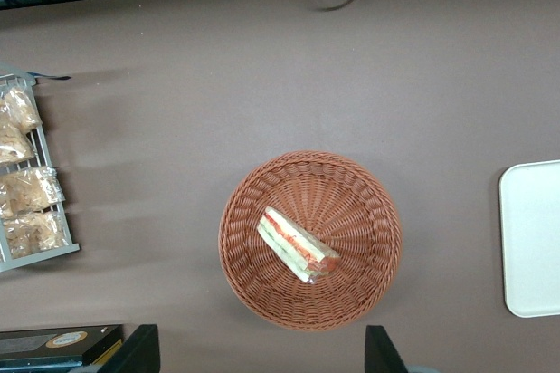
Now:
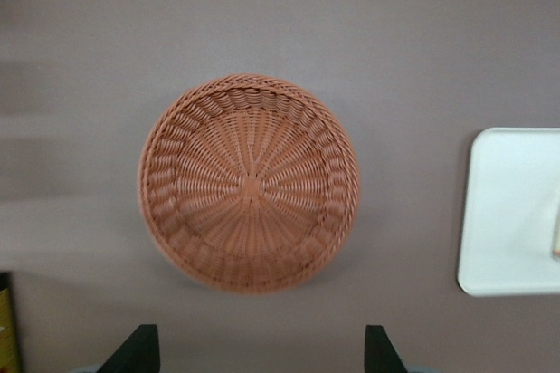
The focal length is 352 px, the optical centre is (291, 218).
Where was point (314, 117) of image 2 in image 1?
[355, 177]
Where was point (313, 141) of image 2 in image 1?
[357, 195]
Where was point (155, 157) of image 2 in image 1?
[230, 223]
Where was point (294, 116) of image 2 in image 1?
[338, 177]
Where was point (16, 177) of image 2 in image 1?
[125, 249]
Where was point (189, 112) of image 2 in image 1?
[254, 185]
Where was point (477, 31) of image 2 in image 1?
[488, 86]
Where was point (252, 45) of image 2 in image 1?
[298, 125]
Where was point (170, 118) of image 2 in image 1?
[241, 192]
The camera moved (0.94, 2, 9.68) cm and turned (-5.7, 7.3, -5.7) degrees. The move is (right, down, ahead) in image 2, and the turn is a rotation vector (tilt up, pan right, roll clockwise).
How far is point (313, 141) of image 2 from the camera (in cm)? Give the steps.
In image 1: (357, 195)
Lens distortion: small
Without the rotation = (357, 195) rotated by (5.7, -7.3, 5.7) degrees = (316, 165)
Disparity in y = 165 - 141 = 24 px
Pixels from centre = 165 - 218 = -53 px
Depth = (focal length · move down - pixels from centre · move ahead) / disparity = (352 · 2 - (-53) · 9.68) / 24 = (704 - (-513.04)) / 24 = 1217.04 / 24 = 50.7 cm
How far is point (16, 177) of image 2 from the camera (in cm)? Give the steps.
In image 1: (125, 249)
Lens distortion: small
Without the rotation = (125, 249) rotated by (5.7, -7.3, 5.7) degrees = (66, 195)
Disparity in x = 66 - 16 = 50 px
Pixels from centre = 66 - 291 = -225 px
Depth = (focal length · move right - pixels from centre · move ahead) / disparity = (352 · 0.94 - (-225) · 9.68) / 50 = (330.88 - (-2178)) / 50 = 2508.88 / 50 = 50.2 cm
